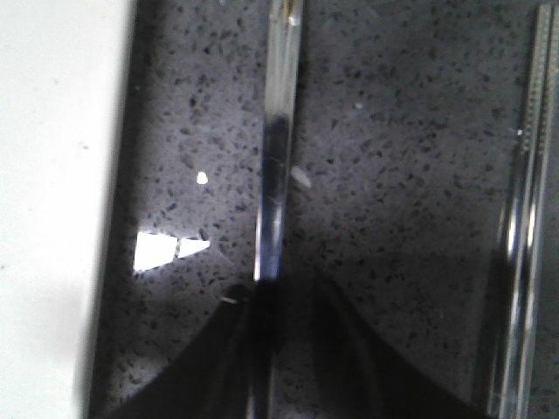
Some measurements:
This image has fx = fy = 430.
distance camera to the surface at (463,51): 120 mm.
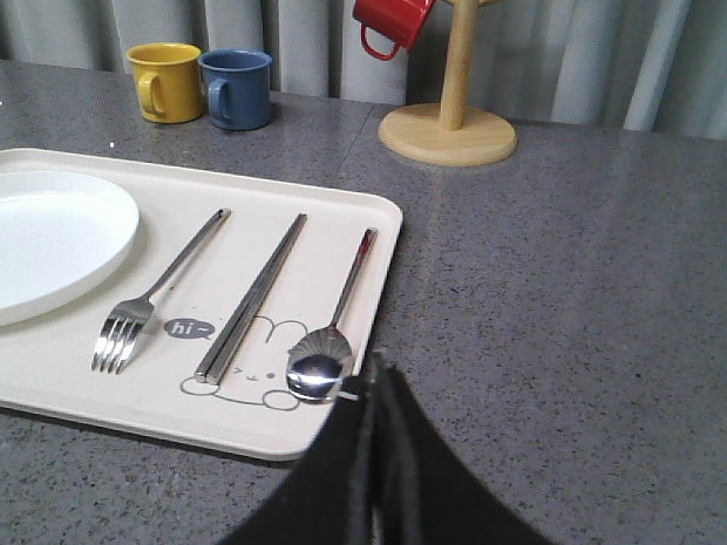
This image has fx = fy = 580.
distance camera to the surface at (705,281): 430 mm.
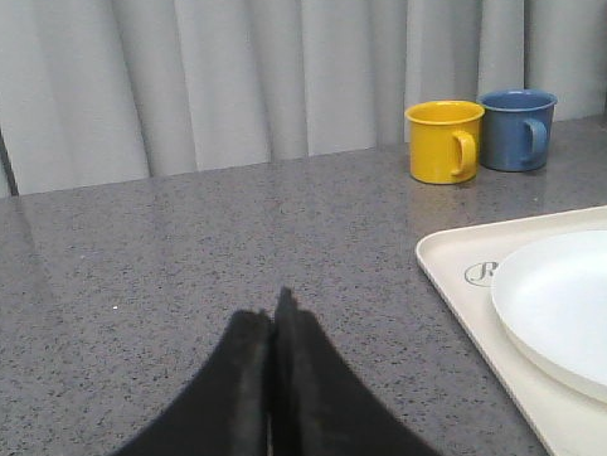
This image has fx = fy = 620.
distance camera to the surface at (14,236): 607 mm.
